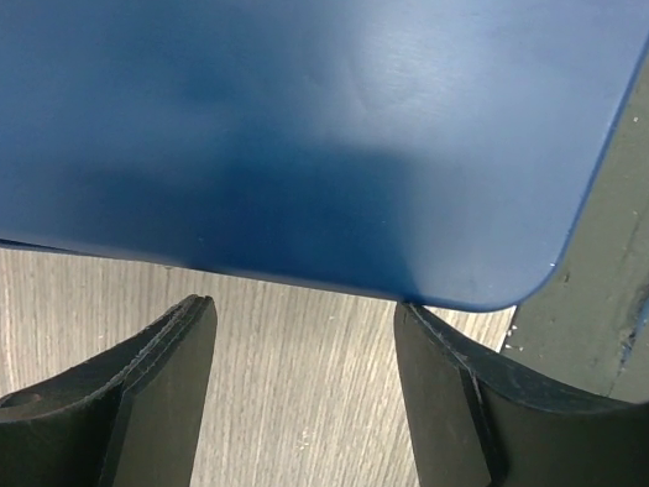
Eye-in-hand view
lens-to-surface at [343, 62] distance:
11.3 cm
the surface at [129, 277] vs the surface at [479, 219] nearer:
The surface at [479, 219]
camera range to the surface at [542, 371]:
23.6 cm
